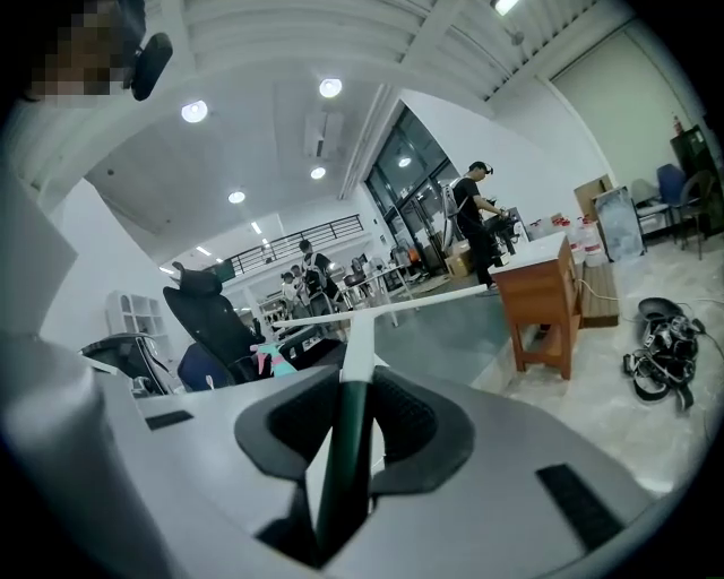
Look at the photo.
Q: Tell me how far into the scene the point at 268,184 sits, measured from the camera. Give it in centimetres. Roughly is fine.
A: approx. 506 cm
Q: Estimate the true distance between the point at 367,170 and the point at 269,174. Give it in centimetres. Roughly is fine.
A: approx. 331 cm
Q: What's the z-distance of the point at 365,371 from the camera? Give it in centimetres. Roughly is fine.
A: approx. 10 cm
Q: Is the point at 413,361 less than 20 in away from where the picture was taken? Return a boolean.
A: false
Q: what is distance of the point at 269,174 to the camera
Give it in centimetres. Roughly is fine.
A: approx. 473 cm
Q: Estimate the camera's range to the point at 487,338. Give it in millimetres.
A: approx. 1048 mm
